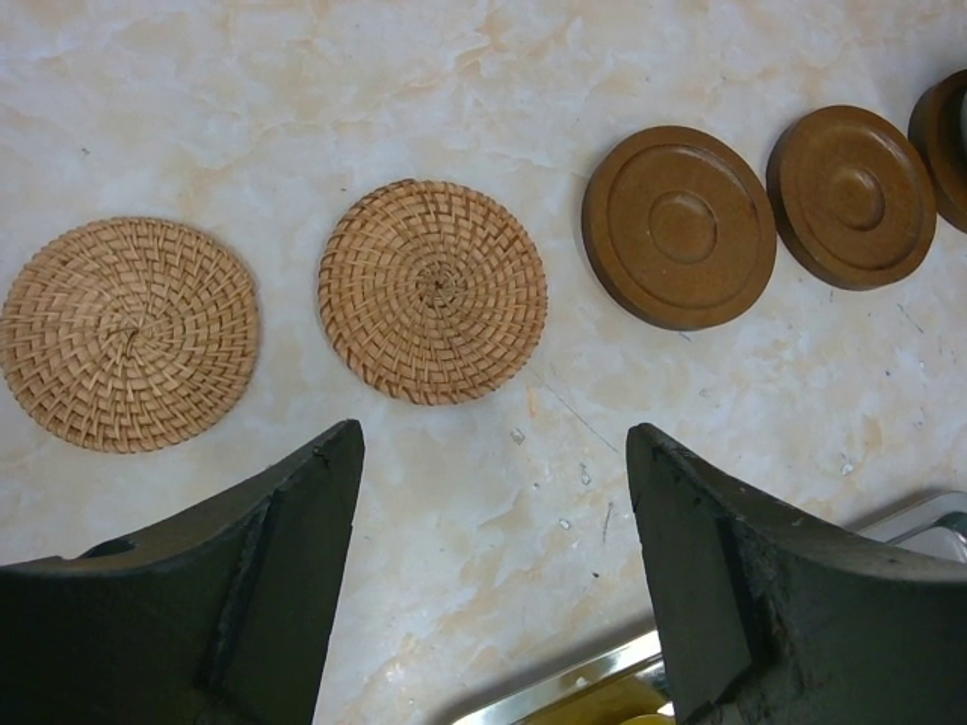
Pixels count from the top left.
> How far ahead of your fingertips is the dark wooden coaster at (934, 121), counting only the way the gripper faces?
26.5cm.
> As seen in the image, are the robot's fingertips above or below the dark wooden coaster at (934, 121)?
Below.
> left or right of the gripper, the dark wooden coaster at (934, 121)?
Right.
